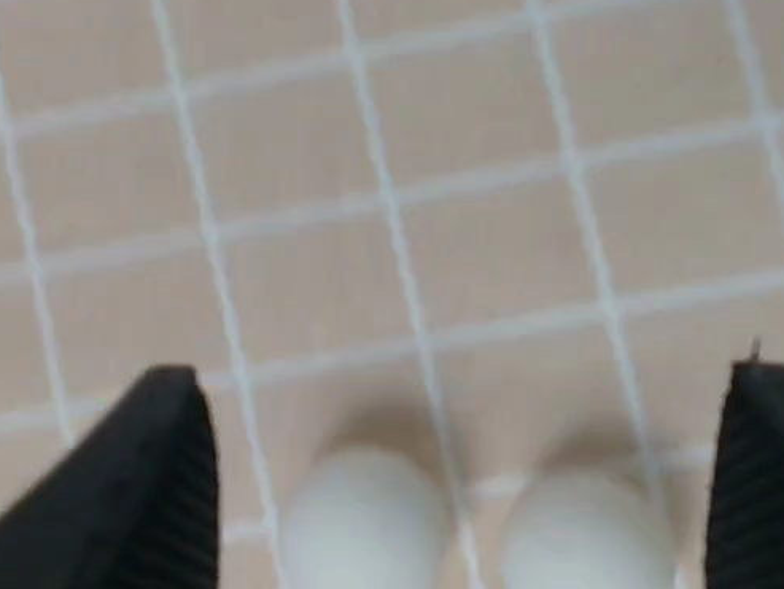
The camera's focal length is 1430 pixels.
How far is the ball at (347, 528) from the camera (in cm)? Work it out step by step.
Physical size ≈ 4.0 cm
Opposite edges: (290, 500), (438, 574)
Apparent size = sqrt((438 - 290)^2 + (574 - 500)^2) = 165 px
Depth = focal length * physical size / apparent size = 1430 * 4.0 / 165 = 34.7 cm
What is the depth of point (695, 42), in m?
0.36
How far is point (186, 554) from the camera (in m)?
0.10
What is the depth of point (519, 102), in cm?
36.2
